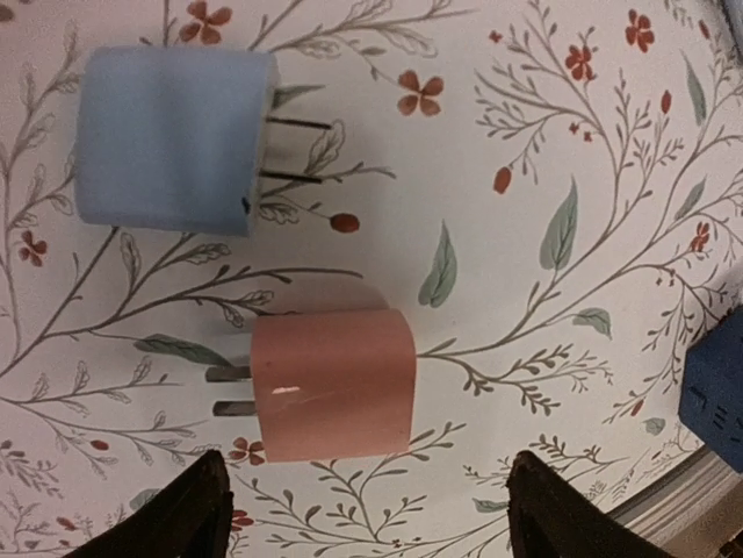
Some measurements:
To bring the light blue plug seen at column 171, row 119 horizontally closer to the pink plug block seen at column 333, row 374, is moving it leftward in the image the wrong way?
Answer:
yes
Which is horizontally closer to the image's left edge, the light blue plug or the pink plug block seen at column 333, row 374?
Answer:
the light blue plug
